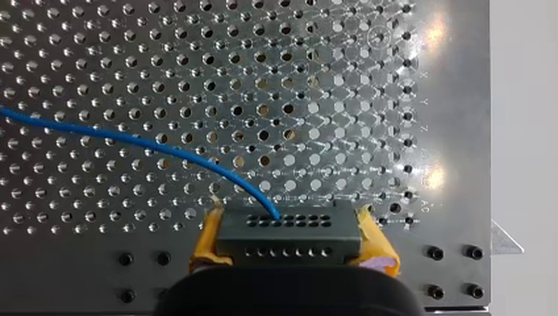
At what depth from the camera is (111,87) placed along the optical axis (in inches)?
12.29

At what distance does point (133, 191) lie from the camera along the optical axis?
1.033ft

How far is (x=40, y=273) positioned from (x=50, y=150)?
10.0 centimetres

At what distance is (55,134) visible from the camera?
1.034 feet

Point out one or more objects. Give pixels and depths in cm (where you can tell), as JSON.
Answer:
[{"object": "perforated table", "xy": [342, 73], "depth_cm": 30.2}, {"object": "dark connector", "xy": [287, 241], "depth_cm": 10.5}, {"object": "blue cable", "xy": [132, 140]}]

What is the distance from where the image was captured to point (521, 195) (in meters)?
0.32

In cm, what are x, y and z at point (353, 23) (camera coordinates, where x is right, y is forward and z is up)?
(5.5, 29.9, 11.0)

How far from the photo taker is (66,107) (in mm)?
313

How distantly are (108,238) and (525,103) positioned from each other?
0.35m

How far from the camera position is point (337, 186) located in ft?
1.01

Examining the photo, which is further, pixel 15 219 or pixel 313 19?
pixel 15 219

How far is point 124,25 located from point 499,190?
1.059 ft

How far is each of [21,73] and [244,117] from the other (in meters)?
0.18

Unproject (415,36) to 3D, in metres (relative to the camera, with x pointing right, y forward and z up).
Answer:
(0.101, 0.298, 0.100)

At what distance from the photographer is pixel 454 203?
30.4cm

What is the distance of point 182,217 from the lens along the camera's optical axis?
31.4cm

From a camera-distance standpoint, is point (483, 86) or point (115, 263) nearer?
point (483, 86)
